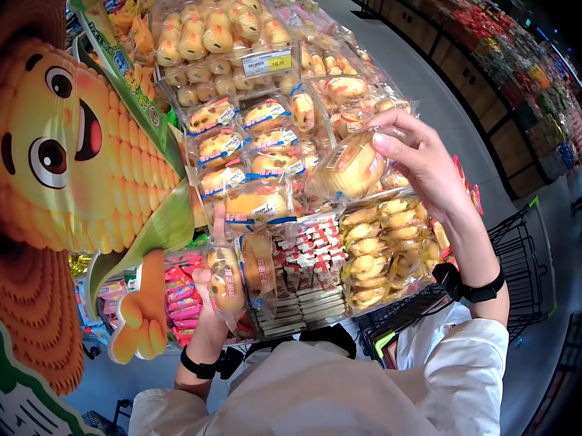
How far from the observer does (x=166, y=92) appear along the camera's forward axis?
0.936ft

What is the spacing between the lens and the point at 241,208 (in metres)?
0.243

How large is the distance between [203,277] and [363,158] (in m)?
0.195

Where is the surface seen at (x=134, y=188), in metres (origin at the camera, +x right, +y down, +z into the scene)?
(-0.141, -0.028, 0.165)

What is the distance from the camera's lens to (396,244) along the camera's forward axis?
420 millimetres

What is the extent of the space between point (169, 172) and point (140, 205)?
98 mm

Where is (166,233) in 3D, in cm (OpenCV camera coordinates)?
(-13.2, 1.7, 21.2)

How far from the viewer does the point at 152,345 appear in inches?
5.06

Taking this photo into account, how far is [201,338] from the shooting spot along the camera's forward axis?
28.6 centimetres

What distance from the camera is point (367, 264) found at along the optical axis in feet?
1.410

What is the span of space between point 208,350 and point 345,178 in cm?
31.1

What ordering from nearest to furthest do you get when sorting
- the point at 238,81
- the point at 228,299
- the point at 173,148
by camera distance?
the point at 228,299
the point at 173,148
the point at 238,81

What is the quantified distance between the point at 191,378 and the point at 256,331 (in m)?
0.235

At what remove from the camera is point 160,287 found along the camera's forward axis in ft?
0.561

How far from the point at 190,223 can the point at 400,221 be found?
1.315ft

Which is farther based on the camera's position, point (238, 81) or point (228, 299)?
point (238, 81)

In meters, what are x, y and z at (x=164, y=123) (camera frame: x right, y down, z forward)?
(-0.174, -0.134, 0.257)

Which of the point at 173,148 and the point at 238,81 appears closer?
the point at 173,148

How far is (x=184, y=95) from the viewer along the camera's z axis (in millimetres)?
314

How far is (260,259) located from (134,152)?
0.170 meters

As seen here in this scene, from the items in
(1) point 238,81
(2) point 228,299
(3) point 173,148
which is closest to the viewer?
(2) point 228,299

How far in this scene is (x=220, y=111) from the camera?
1.016 ft
